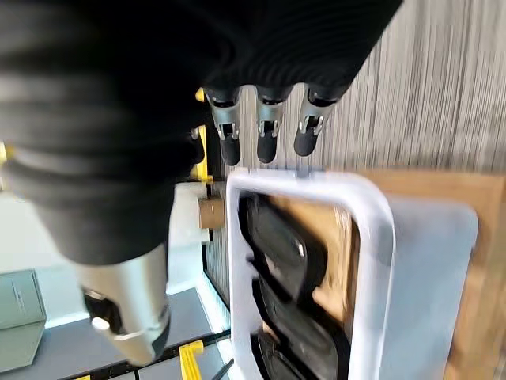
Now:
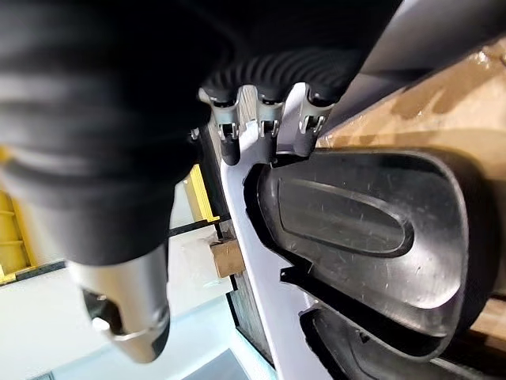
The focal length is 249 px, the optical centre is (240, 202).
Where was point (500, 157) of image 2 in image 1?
[334, 244]
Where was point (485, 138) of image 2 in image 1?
[332, 235]
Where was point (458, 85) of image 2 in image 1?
[330, 210]
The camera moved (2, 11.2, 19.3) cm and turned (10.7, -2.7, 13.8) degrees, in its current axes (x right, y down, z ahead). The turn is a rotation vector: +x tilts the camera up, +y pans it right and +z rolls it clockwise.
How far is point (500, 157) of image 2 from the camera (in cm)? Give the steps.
Same point in image 1: (334, 244)
Lens distortion: small
With the camera's turn undone = (334, 244) rotated by (-10.7, 2.7, -13.8) degrees = (366, 268)
Disparity in x = 366 - 500 = -134 px
Pixels from centre = 366 - 240 = 126 px
Depth = (focal length × move right - pixels from centre × move ahead) / disparity = (249 × 2 - 126 × 19.3) / (-134) = (498 - 2431.8) / (-134) = -1933.8 / (-134) = 14.4 cm
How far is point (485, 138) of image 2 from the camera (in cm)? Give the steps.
Same point in image 1: (332, 235)
Lens distortion: small
With the camera's turn undone = (332, 235) rotated by (-10.7, 2.7, -13.8) degrees = (360, 259)
Disparity in x = 360 - 485 = -125 px
Pixels from centre = 360 - 240 = 120 px
Depth = (focal length × move right - pixels from centre × move ahead) / disparity = (249 × 2 - 120 × 19.3) / (-125) = (498 - 2316) / (-125) = -1818 / (-125) = 14.5 cm
